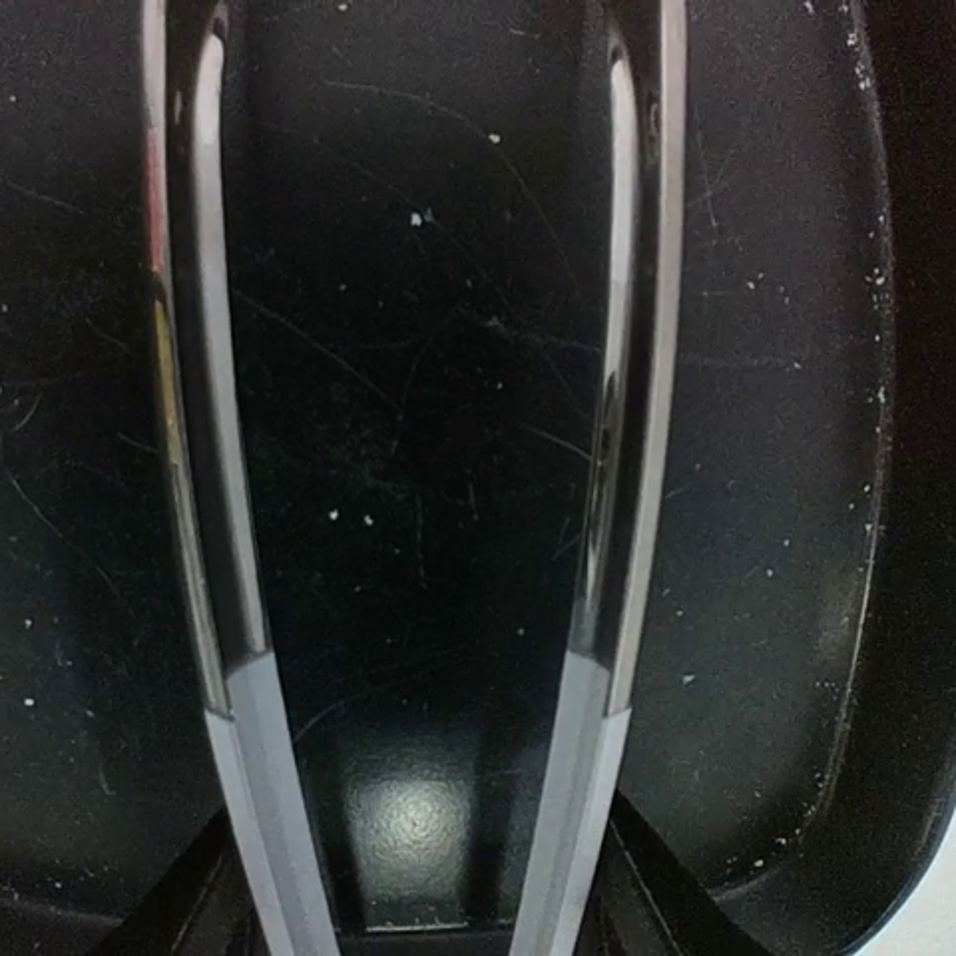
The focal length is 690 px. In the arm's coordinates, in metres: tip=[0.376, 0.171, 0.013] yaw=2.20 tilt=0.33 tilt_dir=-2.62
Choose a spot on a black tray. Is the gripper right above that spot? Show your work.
Black tray: at (849, 477)
Spot straight below the gripper: (422, 774)
Offset right in the picture ≈ 0.076 m
Offset up in the picture ≈ 0.050 m
Picture right, in the arm's axes = (cos(yaw), sin(yaw)) = (cos(2.20), sin(2.20)) = (-0.589, 0.808)
Picture up, in the arm's axes = (-sin(yaw), cos(yaw)) = (-0.808, -0.589)
Move = offset right × picture right + offset up × picture up = 0.076 × (-0.589, 0.808) + 0.050 × (-0.808, -0.589) = (-0.085, 0.032) m
New position = tip + move = (0.376, 0.171) + (-0.085, 0.032) = (0.291, 0.203) m
Distance to move = √((-0.085)² + 0.032²) = 0.091 m
Lined up (within 0.02 m)? 0.091 ≥ 0.02, so no
